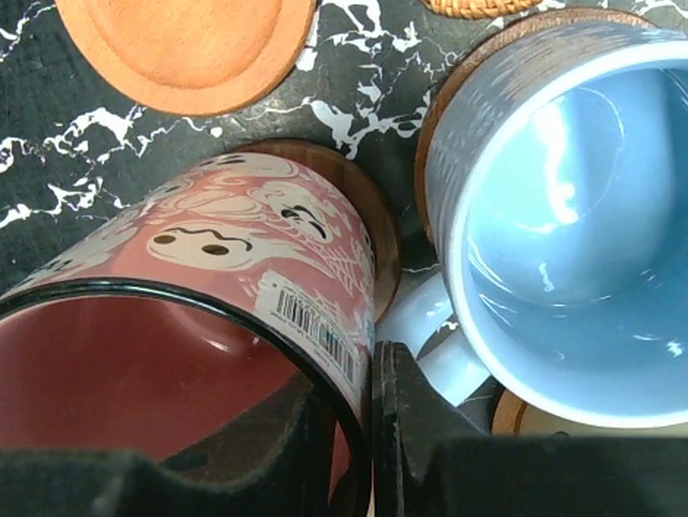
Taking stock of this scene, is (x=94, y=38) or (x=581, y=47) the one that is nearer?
(x=581, y=47)

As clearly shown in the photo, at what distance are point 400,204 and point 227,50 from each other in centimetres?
8.2

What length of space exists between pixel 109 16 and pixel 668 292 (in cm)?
20.9

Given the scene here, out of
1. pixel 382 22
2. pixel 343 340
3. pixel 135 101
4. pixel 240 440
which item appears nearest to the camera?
pixel 240 440

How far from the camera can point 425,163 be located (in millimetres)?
201

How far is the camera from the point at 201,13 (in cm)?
20.3

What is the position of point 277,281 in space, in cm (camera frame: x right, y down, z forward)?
(-1.3, 0.5, 11.5)

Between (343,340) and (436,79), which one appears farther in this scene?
(436,79)

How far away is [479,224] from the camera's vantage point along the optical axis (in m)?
0.202

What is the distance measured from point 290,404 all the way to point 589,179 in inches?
5.79

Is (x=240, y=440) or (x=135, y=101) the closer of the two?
(x=240, y=440)

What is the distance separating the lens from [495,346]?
140 millimetres

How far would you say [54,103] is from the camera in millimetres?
227

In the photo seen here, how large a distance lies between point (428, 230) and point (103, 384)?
0.118m

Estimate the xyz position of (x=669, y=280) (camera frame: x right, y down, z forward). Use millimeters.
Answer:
(106, 7, 179)

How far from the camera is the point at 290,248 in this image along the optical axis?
130 millimetres

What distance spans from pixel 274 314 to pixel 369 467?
0.116 feet

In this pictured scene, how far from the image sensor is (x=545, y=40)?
0.157m

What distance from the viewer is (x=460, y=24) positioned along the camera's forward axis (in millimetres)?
199

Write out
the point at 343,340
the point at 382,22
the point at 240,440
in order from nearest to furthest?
1. the point at 240,440
2. the point at 343,340
3. the point at 382,22

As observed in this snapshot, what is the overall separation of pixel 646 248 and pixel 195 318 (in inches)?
6.01

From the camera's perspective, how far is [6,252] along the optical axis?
252mm

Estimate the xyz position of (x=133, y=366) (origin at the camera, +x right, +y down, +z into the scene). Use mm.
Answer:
(-57, 30, 160)
